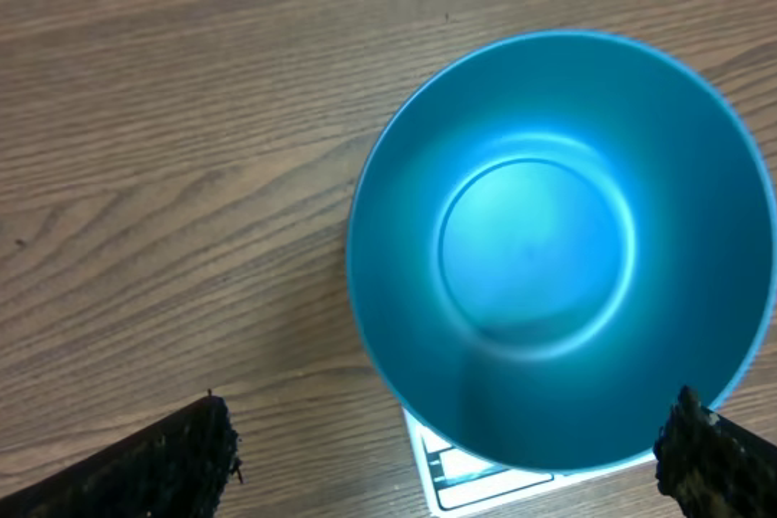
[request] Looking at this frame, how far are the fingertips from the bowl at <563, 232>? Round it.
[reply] Around 16cm to the bowl at <563, 232>.
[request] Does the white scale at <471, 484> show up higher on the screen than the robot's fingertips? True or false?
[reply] False.
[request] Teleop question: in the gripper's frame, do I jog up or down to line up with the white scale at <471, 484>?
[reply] Go down.
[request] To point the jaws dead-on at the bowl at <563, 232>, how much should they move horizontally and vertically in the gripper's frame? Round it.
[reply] It's 5cm to the right and 2cm down.
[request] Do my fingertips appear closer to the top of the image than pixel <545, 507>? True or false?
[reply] True.
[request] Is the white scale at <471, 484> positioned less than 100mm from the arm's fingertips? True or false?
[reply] false
